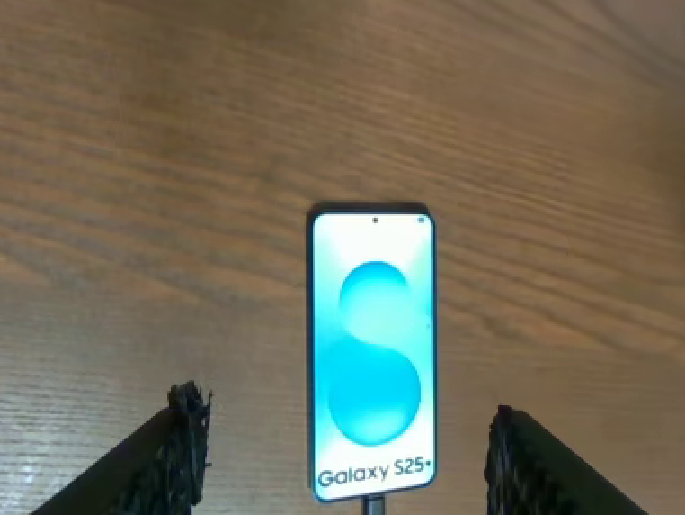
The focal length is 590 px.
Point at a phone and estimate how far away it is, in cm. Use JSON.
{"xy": [371, 242], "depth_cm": 32.6}
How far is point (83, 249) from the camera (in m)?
0.281
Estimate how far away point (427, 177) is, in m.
0.348
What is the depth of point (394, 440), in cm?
32.8
